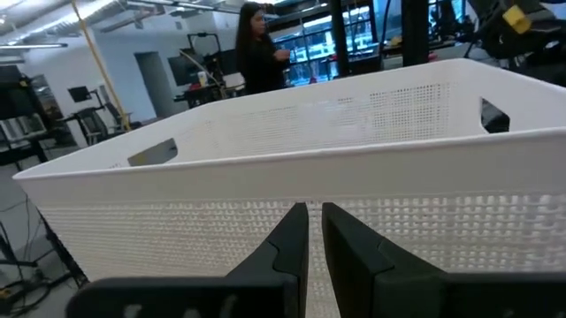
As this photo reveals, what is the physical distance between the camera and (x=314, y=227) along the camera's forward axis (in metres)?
0.145

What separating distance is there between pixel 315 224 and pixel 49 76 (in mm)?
6066

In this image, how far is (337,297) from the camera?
0.290ft

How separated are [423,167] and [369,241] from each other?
0.056 meters

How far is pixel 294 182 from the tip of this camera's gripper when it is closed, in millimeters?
29

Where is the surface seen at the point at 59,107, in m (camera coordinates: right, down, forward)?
(-3.716, -0.903, 4.665)

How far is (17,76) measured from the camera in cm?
214.5

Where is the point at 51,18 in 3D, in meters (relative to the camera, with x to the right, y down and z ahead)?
(-3.628, -2.226, 4.404)

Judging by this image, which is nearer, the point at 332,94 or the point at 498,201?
the point at 498,201

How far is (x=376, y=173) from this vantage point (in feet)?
0.397

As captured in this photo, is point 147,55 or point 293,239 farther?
point 147,55

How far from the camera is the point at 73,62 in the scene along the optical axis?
4695 mm

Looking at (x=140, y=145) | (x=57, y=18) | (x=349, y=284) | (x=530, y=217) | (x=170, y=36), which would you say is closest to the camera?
(x=349, y=284)

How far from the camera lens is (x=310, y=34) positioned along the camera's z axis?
16.349ft

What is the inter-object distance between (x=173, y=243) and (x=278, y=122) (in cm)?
27.7

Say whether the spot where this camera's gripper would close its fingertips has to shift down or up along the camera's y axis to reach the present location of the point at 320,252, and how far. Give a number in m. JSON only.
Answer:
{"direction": "down", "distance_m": 0.029}

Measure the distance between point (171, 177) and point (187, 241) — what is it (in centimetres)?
4.8

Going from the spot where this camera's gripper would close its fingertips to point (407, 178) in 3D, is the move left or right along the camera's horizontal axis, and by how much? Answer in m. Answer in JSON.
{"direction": "right", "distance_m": 0.040}

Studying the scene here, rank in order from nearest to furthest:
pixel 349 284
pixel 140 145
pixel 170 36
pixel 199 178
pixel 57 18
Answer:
1. pixel 349 284
2. pixel 199 178
3. pixel 140 145
4. pixel 57 18
5. pixel 170 36

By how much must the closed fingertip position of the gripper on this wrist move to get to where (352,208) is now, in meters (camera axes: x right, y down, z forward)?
(0.021, 0.002, 0.023)

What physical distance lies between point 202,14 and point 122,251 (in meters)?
6.203

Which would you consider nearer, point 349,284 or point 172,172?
point 349,284

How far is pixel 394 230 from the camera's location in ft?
0.431

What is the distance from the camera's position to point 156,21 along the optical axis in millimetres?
5314

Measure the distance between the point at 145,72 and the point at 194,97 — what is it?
1.930 m

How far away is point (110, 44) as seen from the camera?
5.019 m

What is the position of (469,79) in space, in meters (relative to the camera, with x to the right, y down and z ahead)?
(0.190, -0.085, 0.294)
